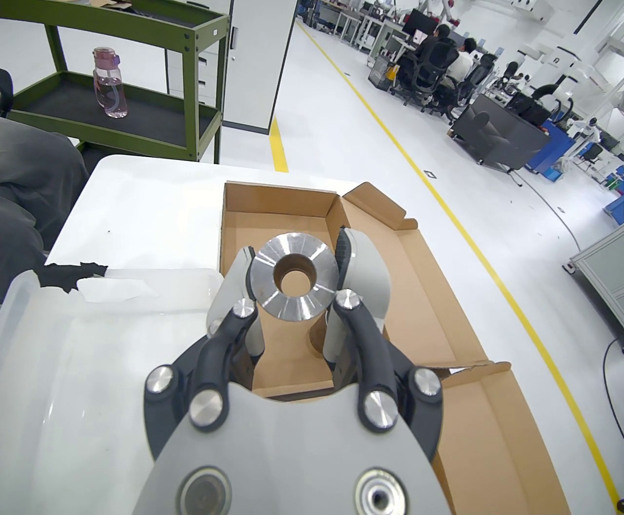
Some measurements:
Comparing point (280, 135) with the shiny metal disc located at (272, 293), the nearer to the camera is the shiny metal disc located at (272, 293).
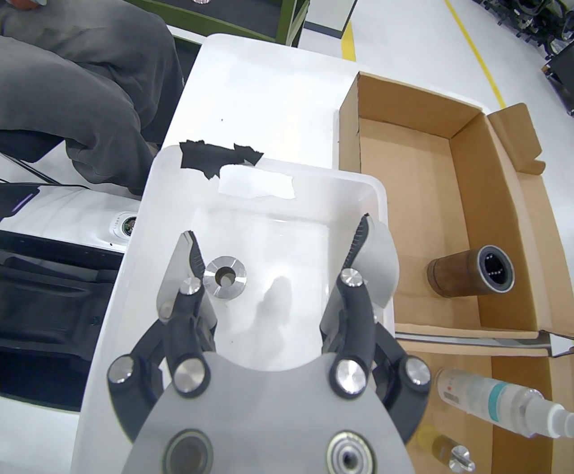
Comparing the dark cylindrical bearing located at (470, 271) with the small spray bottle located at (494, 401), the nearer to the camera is the small spray bottle.
